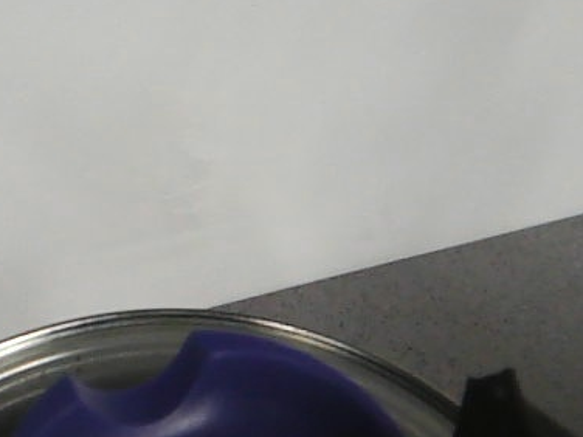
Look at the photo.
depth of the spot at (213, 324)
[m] 0.202
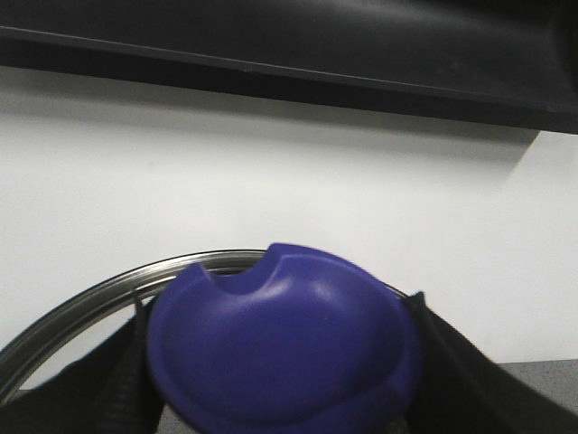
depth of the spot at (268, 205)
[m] 0.406
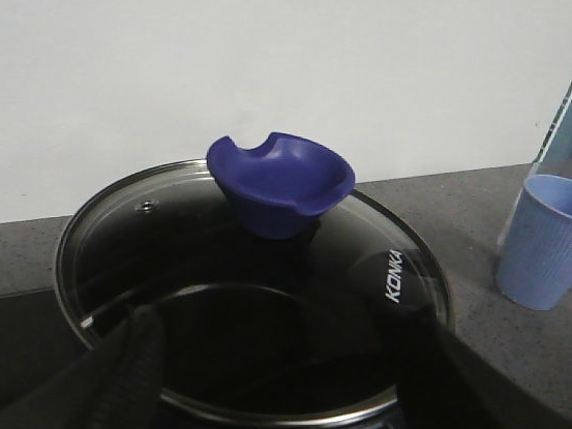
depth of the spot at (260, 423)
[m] 0.162
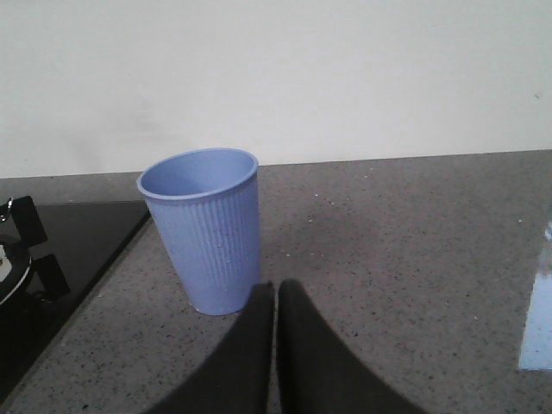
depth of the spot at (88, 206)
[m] 0.494
